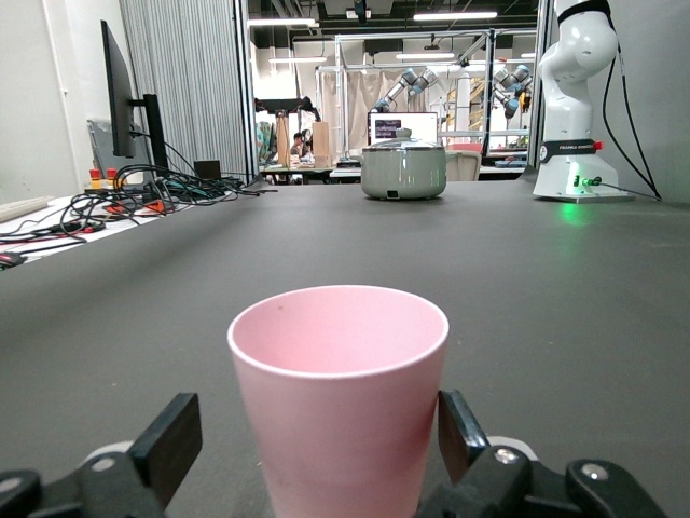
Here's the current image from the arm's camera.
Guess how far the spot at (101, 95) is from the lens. roughly 247 cm
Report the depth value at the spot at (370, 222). roughly 82 cm
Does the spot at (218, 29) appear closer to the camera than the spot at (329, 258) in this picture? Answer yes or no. no
